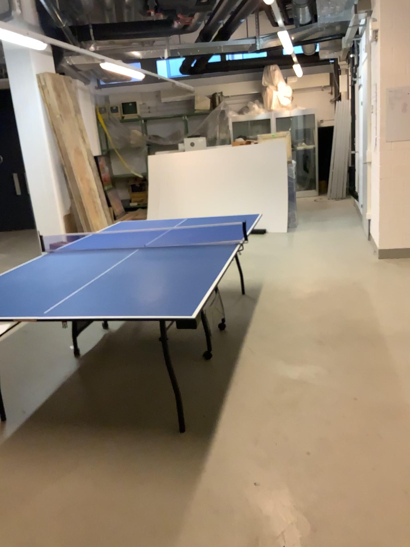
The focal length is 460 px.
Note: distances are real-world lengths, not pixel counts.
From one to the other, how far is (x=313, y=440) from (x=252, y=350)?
106 centimetres

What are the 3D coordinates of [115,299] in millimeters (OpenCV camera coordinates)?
(-439, 157, 2268)

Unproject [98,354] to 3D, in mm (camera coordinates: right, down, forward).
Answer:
(-797, 656, 3449)

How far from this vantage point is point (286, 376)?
2879 millimetres

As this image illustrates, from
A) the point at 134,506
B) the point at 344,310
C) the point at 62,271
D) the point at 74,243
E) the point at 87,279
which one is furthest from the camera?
the point at 344,310

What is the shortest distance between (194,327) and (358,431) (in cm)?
156

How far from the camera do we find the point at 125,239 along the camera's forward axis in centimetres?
339

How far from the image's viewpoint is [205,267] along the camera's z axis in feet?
8.67

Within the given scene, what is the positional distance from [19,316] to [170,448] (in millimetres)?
991

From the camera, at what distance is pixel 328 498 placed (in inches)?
74.6

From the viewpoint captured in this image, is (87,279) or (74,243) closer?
(87,279)

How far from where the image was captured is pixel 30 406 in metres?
2.81

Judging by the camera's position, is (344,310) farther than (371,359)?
Yes

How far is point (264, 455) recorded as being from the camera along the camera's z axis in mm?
2186

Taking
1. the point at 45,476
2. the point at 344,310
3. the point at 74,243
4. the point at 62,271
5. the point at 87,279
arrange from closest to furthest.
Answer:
1. the point at 45,476
2. the point at 87,279
3. the point at 62,271
4. the point at 74,243
5. the point at 344,310

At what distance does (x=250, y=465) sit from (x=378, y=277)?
301cm

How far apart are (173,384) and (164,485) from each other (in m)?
0.53

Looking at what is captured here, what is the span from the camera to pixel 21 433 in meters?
2.54

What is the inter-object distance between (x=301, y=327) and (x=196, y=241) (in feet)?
3.64

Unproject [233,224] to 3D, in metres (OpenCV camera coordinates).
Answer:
(0.21, -0.32, 3.41)

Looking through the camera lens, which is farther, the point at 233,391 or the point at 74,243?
the point at 74,243

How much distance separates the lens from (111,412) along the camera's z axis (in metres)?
2.66

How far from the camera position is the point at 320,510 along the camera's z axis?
72.2 inches
